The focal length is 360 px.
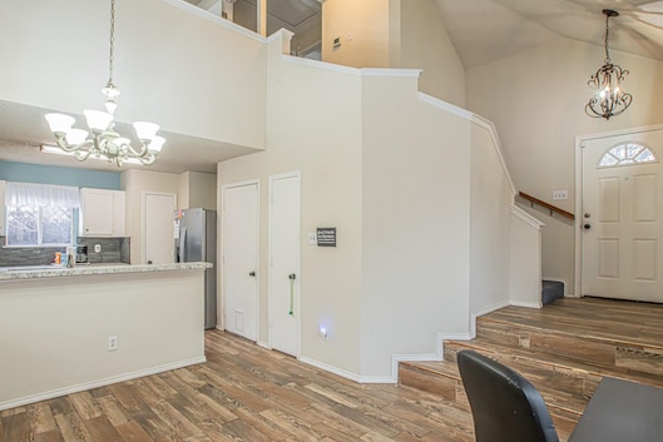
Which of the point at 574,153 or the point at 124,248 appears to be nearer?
the point at 574,153

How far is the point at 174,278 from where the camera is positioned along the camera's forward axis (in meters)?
3.84

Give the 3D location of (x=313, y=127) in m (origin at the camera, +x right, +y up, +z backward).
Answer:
(-0.20, 1.02, -4.01)

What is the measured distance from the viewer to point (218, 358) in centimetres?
407

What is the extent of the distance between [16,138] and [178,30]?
2235 millimetres

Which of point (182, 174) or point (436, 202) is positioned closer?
point (436, 202)

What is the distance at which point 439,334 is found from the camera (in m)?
3.59

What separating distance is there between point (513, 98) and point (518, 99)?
0.08 m

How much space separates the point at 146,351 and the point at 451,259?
10.6 feet

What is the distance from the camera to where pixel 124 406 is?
9.57 ft

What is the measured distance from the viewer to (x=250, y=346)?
14.9 feet

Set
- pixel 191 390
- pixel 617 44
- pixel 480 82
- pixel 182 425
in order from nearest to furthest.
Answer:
pixel 182 425 → pixel 191 390 → pixel 617 44 → pixel 480 82

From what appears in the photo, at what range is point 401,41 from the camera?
4.65m

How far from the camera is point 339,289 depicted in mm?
3701

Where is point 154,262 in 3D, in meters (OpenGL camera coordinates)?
(-3.06, -0.72, -6.15)

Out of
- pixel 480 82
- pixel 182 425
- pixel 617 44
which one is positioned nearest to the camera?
pixel 182 425

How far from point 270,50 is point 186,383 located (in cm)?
393

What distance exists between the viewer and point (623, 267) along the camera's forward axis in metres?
4.69

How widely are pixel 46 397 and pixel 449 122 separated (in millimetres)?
4453

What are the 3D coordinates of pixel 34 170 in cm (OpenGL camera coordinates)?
(-459, 77, -544)

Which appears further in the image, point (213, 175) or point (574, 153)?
point (213, 175)

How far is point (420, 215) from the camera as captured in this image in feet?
11.8

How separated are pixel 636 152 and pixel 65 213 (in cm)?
812
